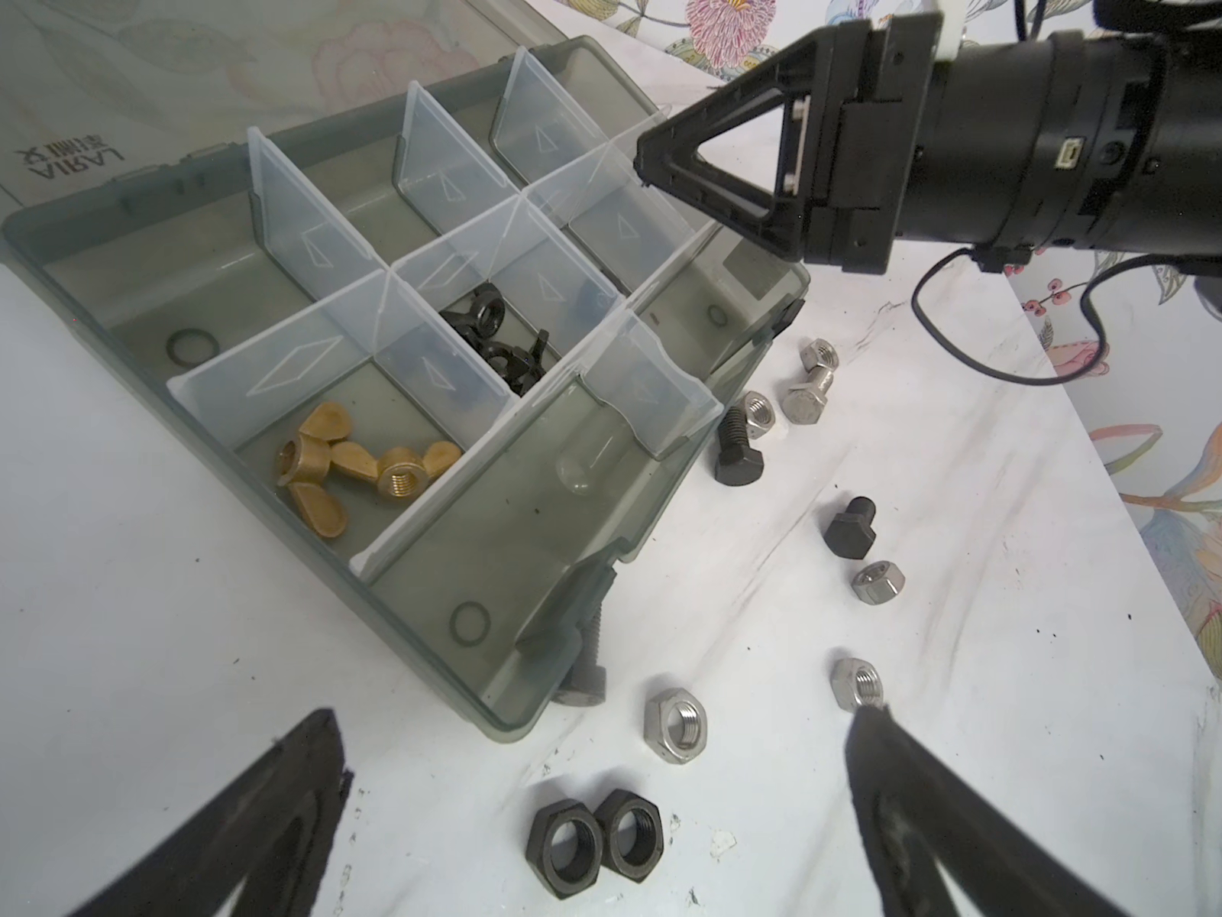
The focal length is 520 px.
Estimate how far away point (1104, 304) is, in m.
0.61
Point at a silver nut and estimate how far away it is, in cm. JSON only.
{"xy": [674, 704], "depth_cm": 21.7}
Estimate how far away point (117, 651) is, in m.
0.15
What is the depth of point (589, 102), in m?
0.33
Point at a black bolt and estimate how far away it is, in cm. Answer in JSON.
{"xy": [739, 460], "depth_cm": 27.1}
